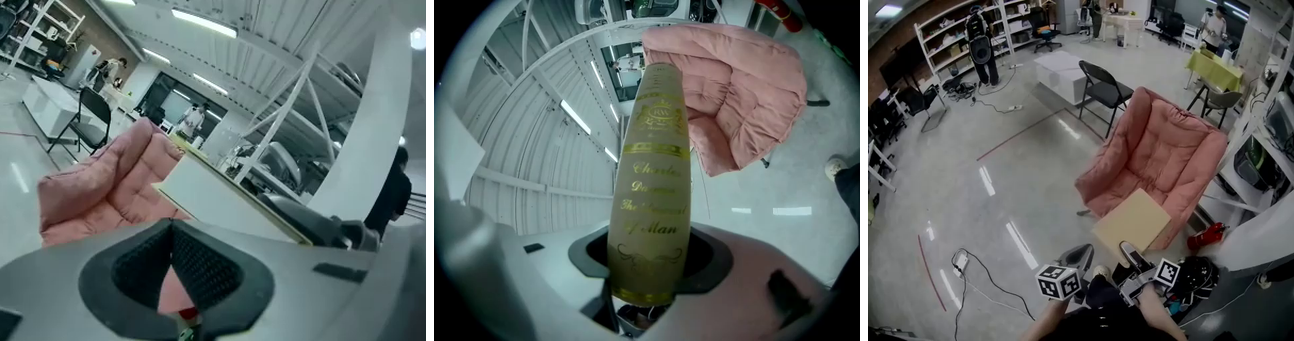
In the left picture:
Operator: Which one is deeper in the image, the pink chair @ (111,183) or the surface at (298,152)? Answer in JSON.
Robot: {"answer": "surface at (298,152)"}
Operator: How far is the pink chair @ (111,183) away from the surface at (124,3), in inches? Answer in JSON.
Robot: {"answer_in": 192.6}
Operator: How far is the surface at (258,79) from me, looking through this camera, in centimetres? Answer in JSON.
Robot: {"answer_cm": 358.1}
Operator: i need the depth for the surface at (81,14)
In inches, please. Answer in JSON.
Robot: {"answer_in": 82.3}
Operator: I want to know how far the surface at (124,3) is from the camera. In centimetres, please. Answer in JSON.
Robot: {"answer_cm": 233.1}
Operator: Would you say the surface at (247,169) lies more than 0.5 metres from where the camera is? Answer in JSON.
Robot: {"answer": true}
